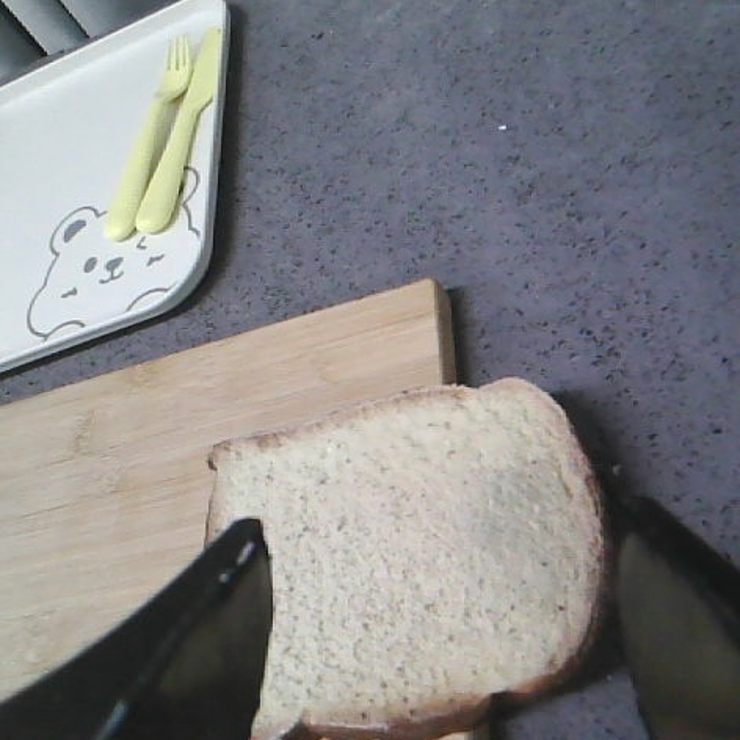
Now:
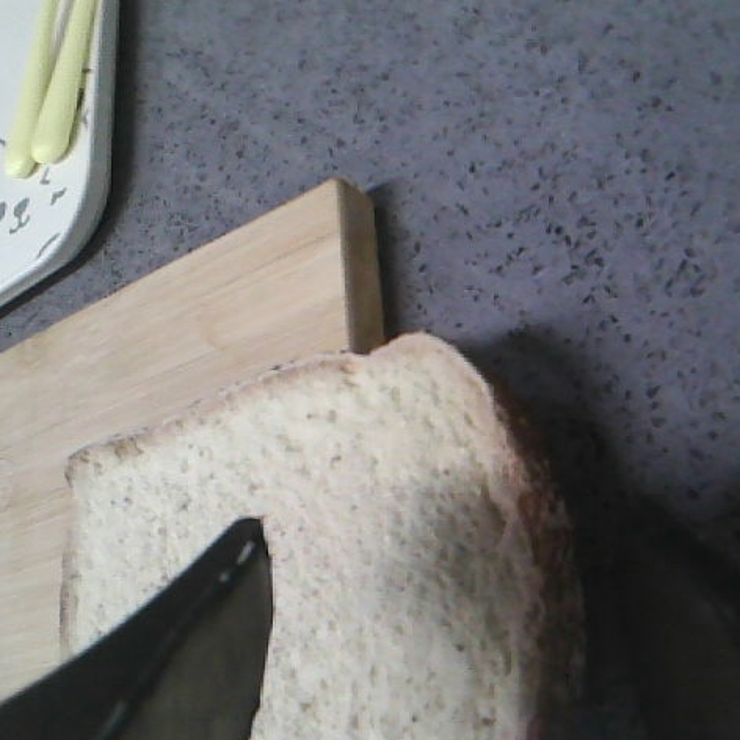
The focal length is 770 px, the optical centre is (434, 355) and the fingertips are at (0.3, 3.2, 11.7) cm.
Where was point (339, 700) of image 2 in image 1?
[455, 600]
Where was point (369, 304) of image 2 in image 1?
[449, 365]
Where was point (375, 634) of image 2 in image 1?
[482, 559]
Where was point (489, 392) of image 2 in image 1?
[565, 415]
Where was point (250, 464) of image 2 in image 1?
[381, 454]
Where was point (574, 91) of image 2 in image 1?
[600, 248]
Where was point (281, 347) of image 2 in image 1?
[385, 386]
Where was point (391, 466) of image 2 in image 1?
[493, 457]
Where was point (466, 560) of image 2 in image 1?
[547, 514]
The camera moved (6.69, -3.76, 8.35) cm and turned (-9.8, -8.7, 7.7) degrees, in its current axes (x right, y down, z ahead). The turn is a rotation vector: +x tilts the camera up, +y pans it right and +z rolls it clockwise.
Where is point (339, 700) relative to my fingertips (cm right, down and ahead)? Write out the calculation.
Same point in image 1: (455, 600)
Lens distortion: small
With the camera's turn undone = (455, 600) rotated by (9.8, 8.7, -7.7) degrees = (594, 452)
Parallax in x = 594 - 339 = 255 px
Pixels from centre = 594 - 434 = 160 px
Depth = (focal length × move right - pixels from centre × move ahead) / parallax = (770 × 6.69 - 160 × 8.35) / 255 = (5151.3 - 1336) / 255 = 3815.3 / 255 = 15.0 cm
Right of the camera = (x - centre x) × depth / focal length = (339 - 434) × 15.0 / 770 = -1.9 cm
Down from the camera = (y - centre y) × depth / focal length = (700 - 355) × 15.0 / 770 = 6.7 cm
From the fingertips = (right, down, depth) - fingertips = (-1.9, 6.7, 15.0) - (0.3, 3.2, 11.7) = (-2.2, 3.5, 3.3) cm
Between the fingers? no
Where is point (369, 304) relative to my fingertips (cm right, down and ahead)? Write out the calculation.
Same point in image 1: (449, 365)
Lens distortion: small
With the camera's turn undone = (449, 365) rotated by (9.8, 8.7, -7.7) degrees = (560, 221)
Parallax in x = 560 - 369 = 191 px
Pixels from centre = 560 - 434 = 126 px
Depth = (focal length × move right - pixels from centre × move ahead) / parallax = (770 × 6.69 - 126 × 8.35) / 191 = (5151.3 - 1052.1) / 191 = 4099.2 / 191 = 21.5 cm
Right of the camera = (x - centre x) × depth / focal length = (369 - 434) × 21.5 / 770 = -1.8 cm
Down from the camera = (y - centre y) × depth / focal length = (304 - 355) × 21.5 / 770 = -1.4 cm
From the fingertips = (right, down, depth) - fingertips = (-1.8, -1.4, 21.5) - (0.3, 3.2, 11.7) = (-2.1, -4.6, 9.8) cm
Between the fingers? no
